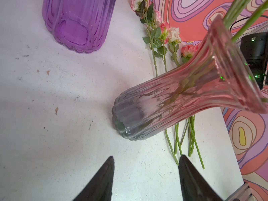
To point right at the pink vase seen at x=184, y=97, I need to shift 4.7 centimetres to the right and 2.9 centimetres up.
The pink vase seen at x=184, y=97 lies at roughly 13.4 centimetres from the camera.
